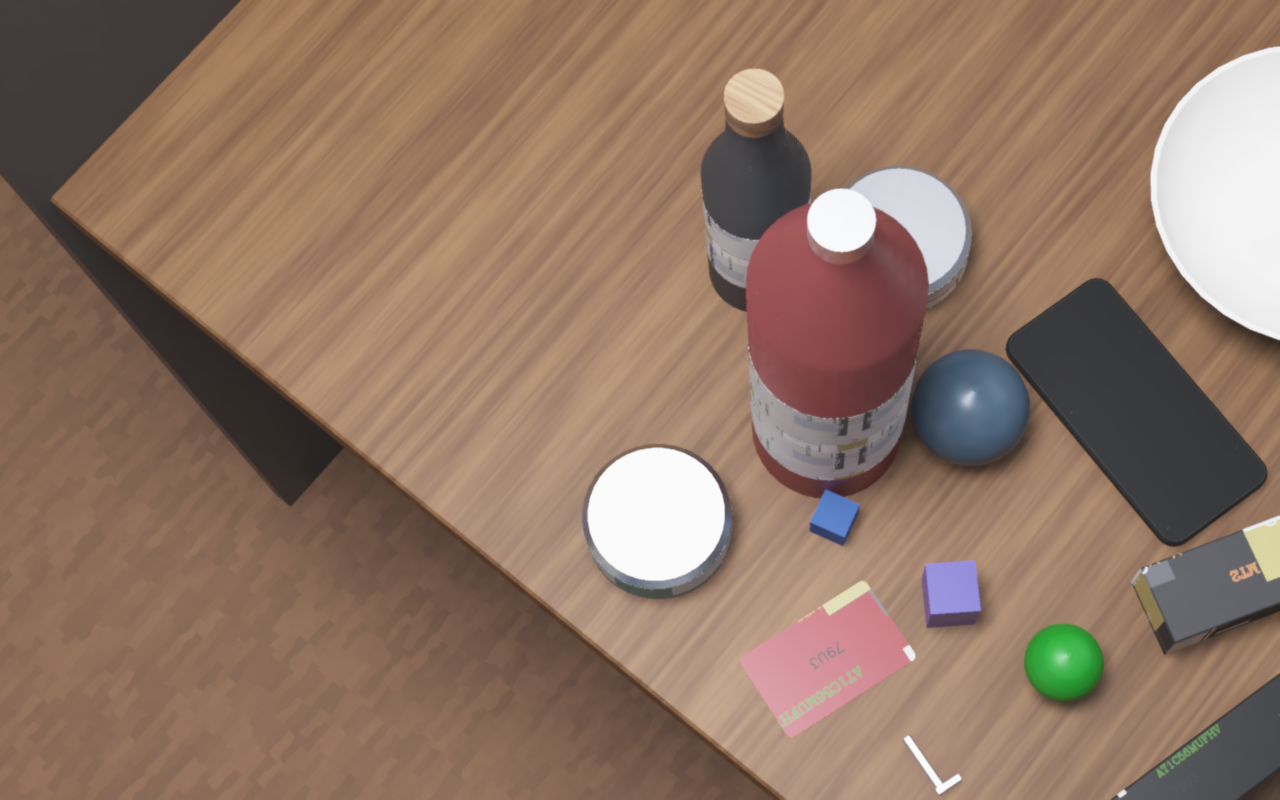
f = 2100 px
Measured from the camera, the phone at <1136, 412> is 4ft away.
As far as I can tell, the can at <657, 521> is 4ft from the camera.
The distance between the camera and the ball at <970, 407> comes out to 4ft.
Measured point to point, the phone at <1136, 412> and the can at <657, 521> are 1ft apart.
